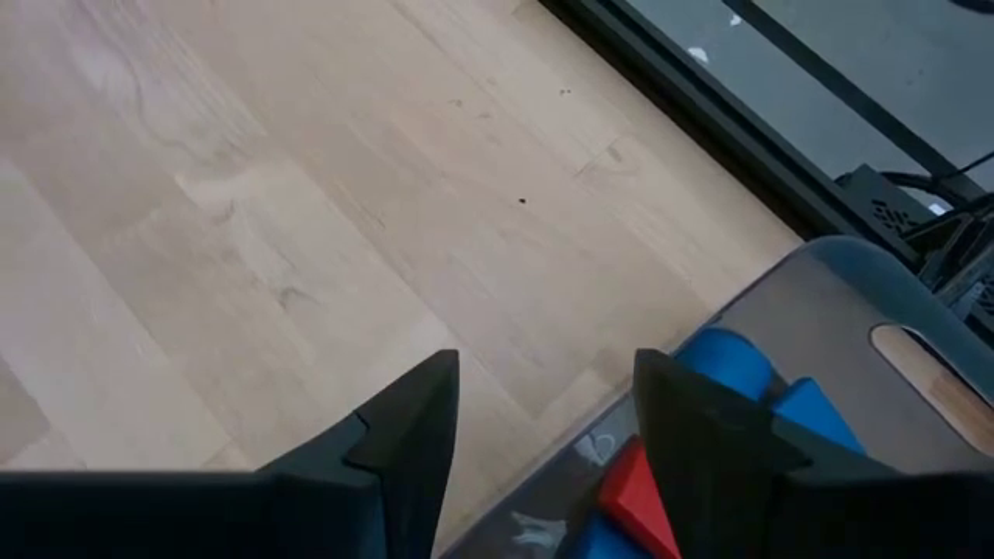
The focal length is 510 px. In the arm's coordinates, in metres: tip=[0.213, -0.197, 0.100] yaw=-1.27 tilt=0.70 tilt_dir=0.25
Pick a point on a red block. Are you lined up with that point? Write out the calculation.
Red block: at (629, 502)
Where the gripper would land if lowered vertically: (514, 414)
Error right in the image ≈ 0.036 m
Error up in the image ≈ -0.031 m
Image right, in the arm's axes = (cos(yaw), sin(yaw)) = (cos(-1.27), sin(-1.27)) = (0.296, -0.955)
Image up, in the arm's axes = (-sin(yaw), cos(yaw)) = (0.955, 0.296)
Move = error right * image right + error up * image up = 0.036 * (0.296, -0.955) + (-0.031) * (0.955, 0.296) = (-0.019, -0.044) m
Goal = tip + move = (0.213, -0.197) + (-0.019, -0.044) = (0.194, -0.241) m
Length of the move = sqrt((-0.019)^2 + (-0.044)^2) = 0.048 m
Lined up (within 0.02 m)? 0.048 >= 0.02, so no
